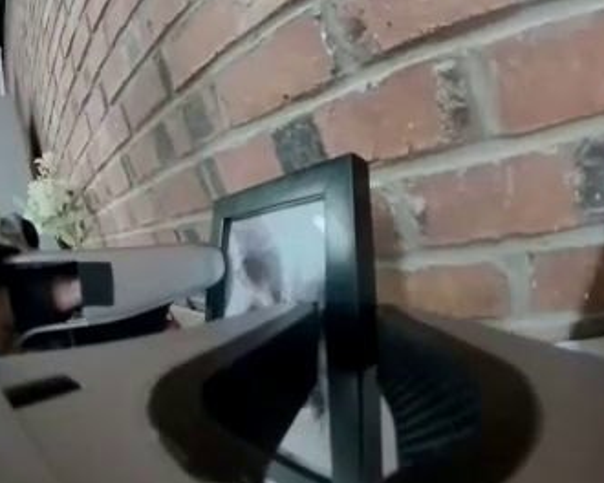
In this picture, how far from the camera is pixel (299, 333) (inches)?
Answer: 4.0 inches
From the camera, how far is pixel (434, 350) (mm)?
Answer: 73 millimetres
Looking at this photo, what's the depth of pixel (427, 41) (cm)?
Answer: 10.1 centimetres
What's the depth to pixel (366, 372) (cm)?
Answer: 11.2 centimetres
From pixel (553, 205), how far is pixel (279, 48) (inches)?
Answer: 7.4 inches
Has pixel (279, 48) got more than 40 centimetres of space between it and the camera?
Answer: Nope
